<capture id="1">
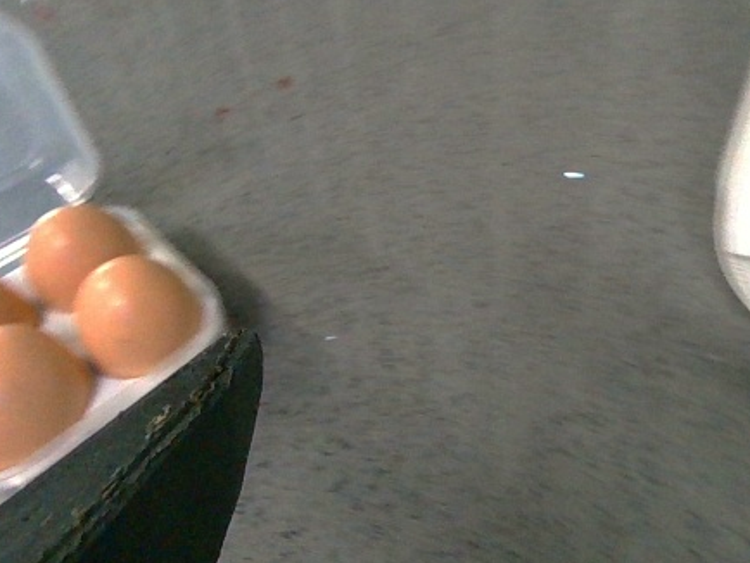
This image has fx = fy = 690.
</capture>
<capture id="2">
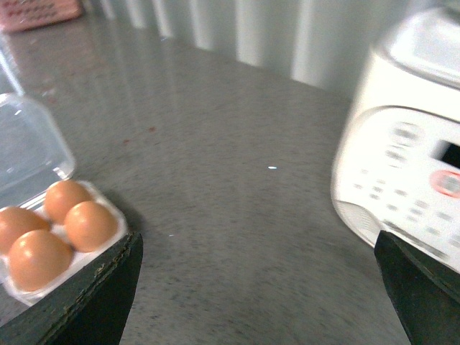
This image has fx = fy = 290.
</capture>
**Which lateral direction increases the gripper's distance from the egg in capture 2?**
Right.

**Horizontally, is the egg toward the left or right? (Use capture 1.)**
Left.

